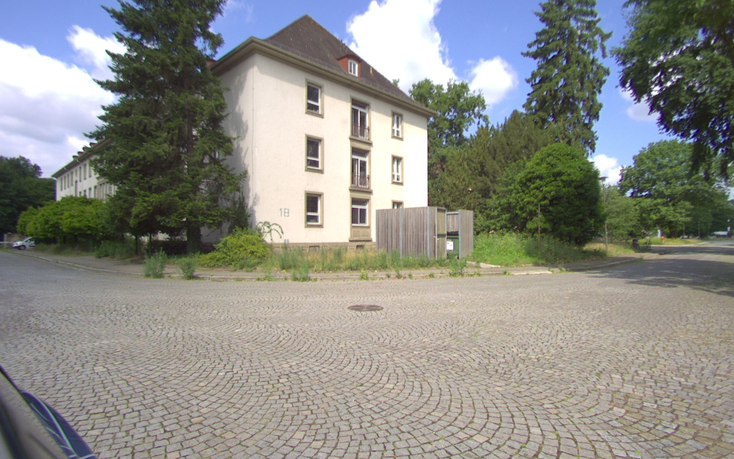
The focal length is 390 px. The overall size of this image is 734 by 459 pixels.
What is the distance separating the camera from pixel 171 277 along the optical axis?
1562 cm

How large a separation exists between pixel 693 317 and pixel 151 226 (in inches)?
955

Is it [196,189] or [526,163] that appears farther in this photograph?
[526,163]

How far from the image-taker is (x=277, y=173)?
75.3 feet

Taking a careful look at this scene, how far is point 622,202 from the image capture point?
57429mm

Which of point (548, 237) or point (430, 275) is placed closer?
point (430, 275)

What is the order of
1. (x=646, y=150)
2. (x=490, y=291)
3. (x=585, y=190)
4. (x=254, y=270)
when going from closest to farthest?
1. (x=490, y=291)
2. (x=254, y=270)
3. (x=585, y=190)
4. (x=646, y=150)

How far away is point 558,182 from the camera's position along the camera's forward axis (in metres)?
23.2

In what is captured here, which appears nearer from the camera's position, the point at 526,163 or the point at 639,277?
the point at 639,277

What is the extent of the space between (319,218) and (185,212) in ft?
29.0

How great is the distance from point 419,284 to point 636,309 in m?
5.77

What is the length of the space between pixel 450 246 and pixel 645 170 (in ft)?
212

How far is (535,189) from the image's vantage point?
2410cm

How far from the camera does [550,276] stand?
1430 cm

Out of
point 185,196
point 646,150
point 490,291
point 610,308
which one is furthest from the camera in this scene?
point 646,150

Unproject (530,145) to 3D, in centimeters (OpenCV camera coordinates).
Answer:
(1291, -646, 3092)

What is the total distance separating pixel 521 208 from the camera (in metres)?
25.3

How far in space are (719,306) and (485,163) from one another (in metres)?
27.4

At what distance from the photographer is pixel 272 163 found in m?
22.7

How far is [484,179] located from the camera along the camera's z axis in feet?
109

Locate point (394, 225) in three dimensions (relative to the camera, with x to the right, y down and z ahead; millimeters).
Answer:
(1329, -210, 19149)

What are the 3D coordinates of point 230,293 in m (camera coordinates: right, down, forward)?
(-3.55, 1.63, 10.07)

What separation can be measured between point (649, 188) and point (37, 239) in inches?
3591
